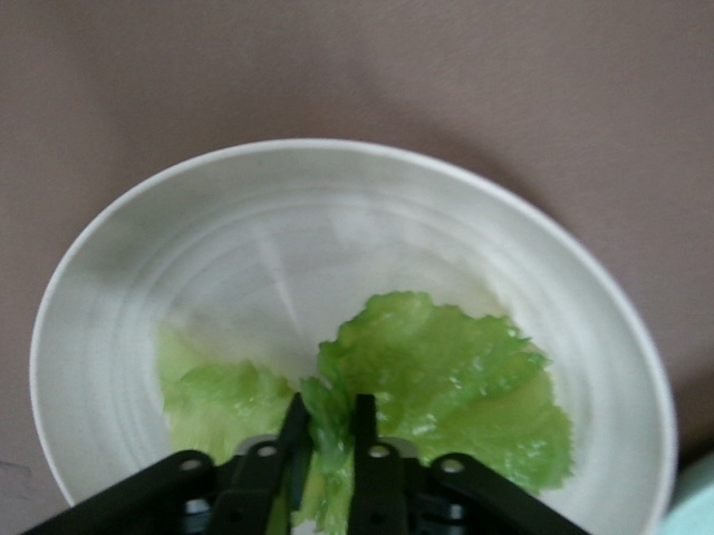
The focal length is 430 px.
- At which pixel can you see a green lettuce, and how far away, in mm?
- column 446, row 379, 142 mm
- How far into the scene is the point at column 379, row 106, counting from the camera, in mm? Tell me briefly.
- Somewhere near 141 mm.
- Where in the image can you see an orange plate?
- There isn't an orange plate in this view.
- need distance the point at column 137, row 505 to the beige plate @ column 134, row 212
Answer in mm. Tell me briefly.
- They're about 83 mm apart.
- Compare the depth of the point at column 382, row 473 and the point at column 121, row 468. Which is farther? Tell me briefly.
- The point at column 121, row 468, I'd say.
